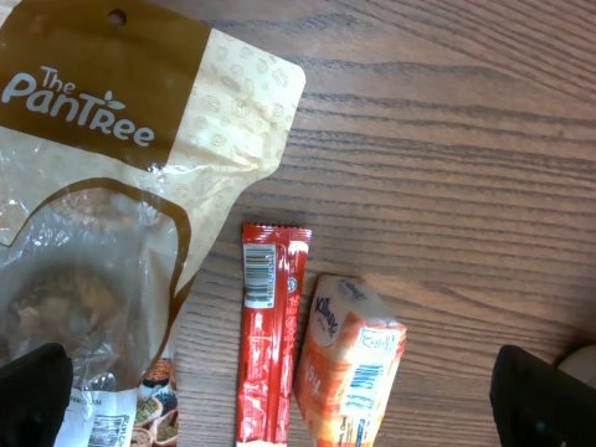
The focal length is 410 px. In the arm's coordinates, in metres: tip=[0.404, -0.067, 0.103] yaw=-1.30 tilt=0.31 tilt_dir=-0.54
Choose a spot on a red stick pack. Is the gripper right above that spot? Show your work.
Red stick pack: pixel (273, 243)
Spot straight below the gripper: (223, 240)
Offset right in the picture: about 0.023 m
Offset up in the picture: about -0.001 m
Picture right, in the arm's axes = (cos(yaw), sin(yaw)) = (cos(-1.30), sin(-1.30)) = (0.267, -0.964)
Picture up, in the arm's axes = (-sin(yaw), cos(yaw)) = (0.964, 0.267)
Move = offset right * picture right + offset up * picture up = 0.023 * (0.267, -0.964) + (-0.001) * (0.964, 0.267) = (0.005, -0.022) m
New position = tip + move = (0.404, -0.067) + (0.005, -0.022) = (0.409, -0.089) m
Distance to move = sqrt(0.005^2 + (-0.022)^2) = 0.023 m
Lined up (within 0.02 m)? 0.023 >= 0.02, so no
